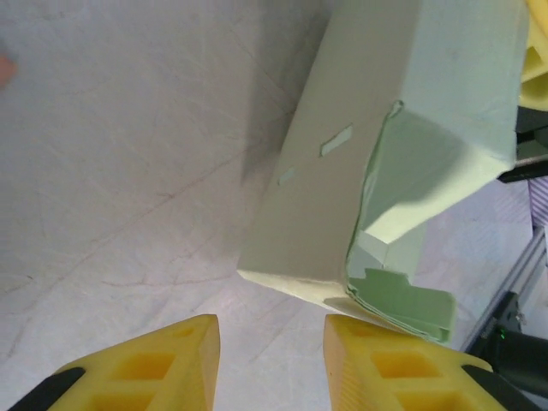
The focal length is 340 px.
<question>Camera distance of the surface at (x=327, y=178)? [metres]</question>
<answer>Its depth is about 0.096 metres.</answer>
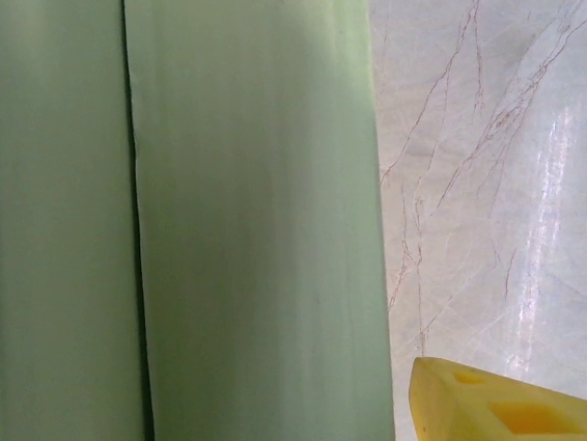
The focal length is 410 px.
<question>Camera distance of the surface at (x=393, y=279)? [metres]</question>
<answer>Its depth is about 0.163 metres.</answer>
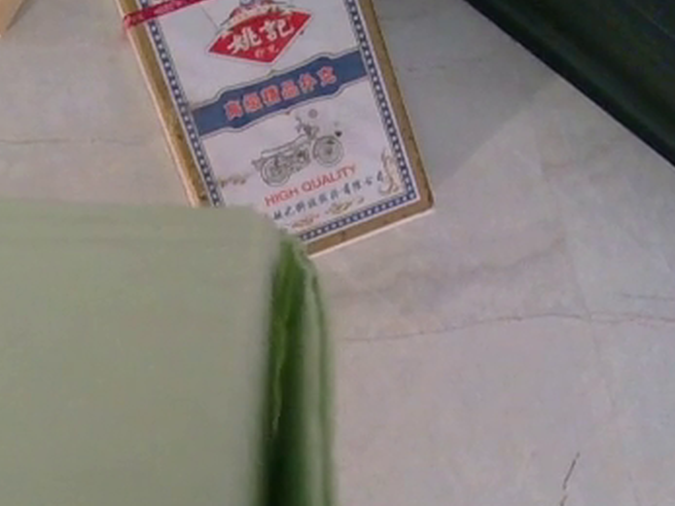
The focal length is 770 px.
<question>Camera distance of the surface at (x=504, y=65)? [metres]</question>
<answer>Its depth is about 0.229 metres.</answer>
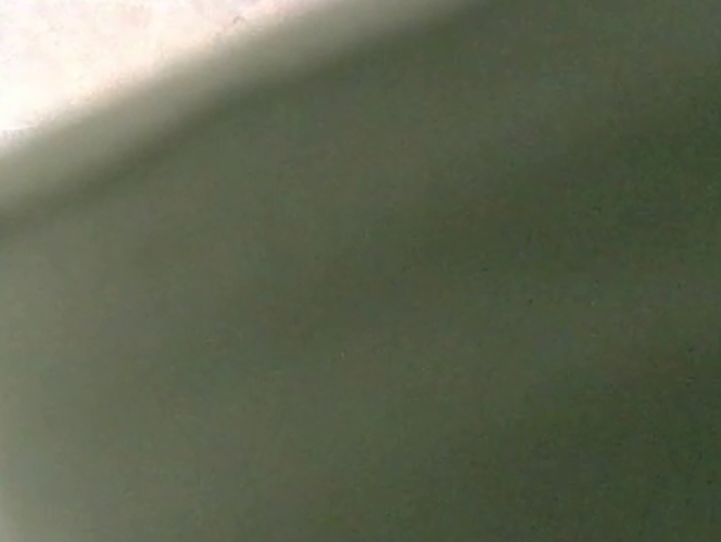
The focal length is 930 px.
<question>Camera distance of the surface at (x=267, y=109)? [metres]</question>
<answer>Its depth is about 0.189 metres.</answer>
